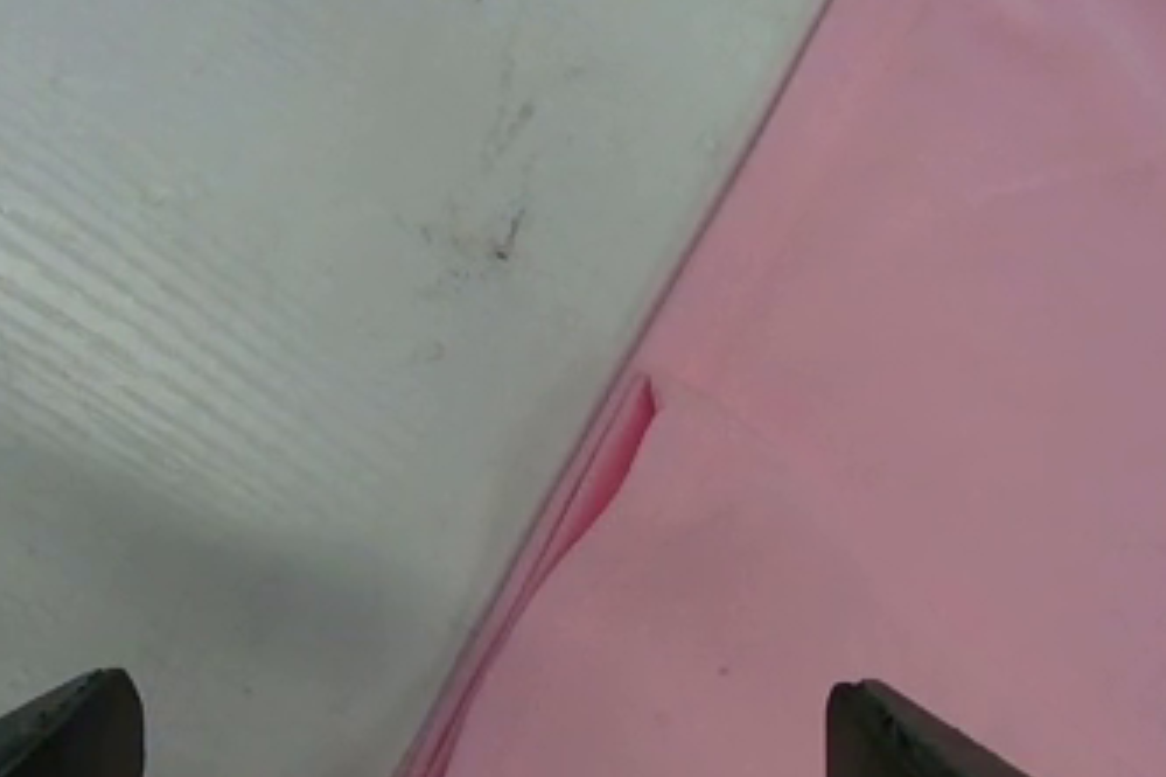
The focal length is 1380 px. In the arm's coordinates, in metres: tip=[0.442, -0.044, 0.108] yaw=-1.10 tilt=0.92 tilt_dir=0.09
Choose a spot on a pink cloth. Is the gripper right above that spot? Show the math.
Pink cloth: pixel (1136, 379)
Spot straight below the gripper: (271, 617)
Gap right in the picture ≈ 0.195 m
Gap up in the picture ≈ 0.046 m
Picture right, in the arm's axes = (cos(yaw), sin(yaw)) = (cos(-1.10), sin(-1.10)) = (0.454, -0.891)
Picture up, in the arm's axes = (-sin(yaw), cos(yaw)) = (0.891, 0.454)
Move = gap right · picture right + gap up · picture up = 0.195 · (0.454, -0.891) + 0.046 · (0.891, 0.454) = (0.130, -0.153) m
Target = tip + move = (0.442, -0.044) + (0.130, -0.153) = (0.572, -0.197) m
Distance to move = √(0.130² + (-0.153)²) = 0.201 m
Lined up (within 0.02 m)? 0.201 ≥ 0.02, so no
